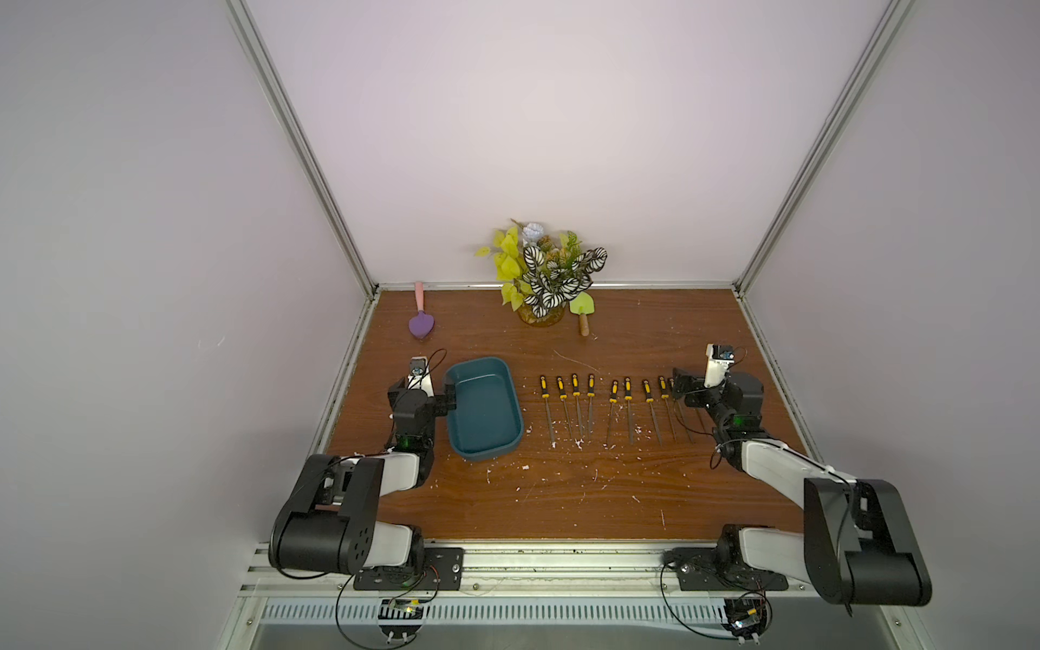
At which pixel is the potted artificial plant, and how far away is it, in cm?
(538, 274), 90.1 cm
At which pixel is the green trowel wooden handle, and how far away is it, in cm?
(584, 305), 119.3 cm
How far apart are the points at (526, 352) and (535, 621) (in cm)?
59.1
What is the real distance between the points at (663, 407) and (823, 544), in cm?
53.4
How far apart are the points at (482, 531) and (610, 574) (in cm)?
26.3
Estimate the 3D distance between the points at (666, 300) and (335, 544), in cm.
104.4
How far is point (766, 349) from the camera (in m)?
1.146
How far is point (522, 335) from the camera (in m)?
1.140
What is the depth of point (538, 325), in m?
1.138
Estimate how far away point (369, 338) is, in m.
1.132
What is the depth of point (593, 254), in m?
0.955
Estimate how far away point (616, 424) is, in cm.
94.6
